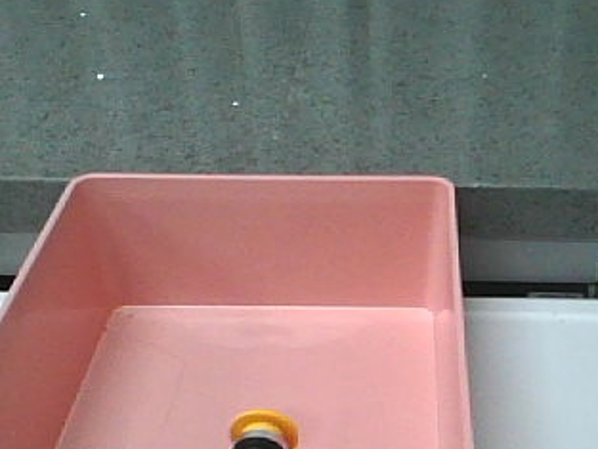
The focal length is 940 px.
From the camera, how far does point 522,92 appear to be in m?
0.70

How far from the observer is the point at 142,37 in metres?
0.81

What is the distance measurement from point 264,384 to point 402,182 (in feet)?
0.50

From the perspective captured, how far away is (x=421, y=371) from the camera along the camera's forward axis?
0.59 meters

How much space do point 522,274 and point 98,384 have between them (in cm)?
29.2

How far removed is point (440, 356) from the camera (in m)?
0.56

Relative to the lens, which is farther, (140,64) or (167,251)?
(140,64)

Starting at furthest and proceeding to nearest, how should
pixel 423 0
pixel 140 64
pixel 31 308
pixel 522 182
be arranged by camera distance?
pixel 423 0 > pixel 140 64 > pixel 522 182 > pixel 31 308

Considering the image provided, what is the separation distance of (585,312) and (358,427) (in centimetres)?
18.9

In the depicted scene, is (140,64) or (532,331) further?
(140,64)

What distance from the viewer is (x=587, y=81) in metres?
0.71

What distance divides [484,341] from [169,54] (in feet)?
1.17

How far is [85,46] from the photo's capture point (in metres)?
0.80

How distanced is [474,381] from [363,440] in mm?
86

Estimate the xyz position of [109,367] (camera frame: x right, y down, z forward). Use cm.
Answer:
(-11.9, 9.1, 60.8)

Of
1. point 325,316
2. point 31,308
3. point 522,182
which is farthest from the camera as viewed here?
point 325,316

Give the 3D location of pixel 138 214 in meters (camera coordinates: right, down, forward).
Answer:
(-0.102, -0.006, 0.615)

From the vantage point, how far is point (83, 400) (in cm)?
58.5

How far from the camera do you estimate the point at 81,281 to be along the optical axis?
0.60 metres

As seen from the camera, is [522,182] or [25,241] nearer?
[522,182]

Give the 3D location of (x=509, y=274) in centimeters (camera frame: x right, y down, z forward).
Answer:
(14.8, 3.5, 65.1)

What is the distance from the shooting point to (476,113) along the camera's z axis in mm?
678

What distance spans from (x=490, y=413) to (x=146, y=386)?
21.2cm
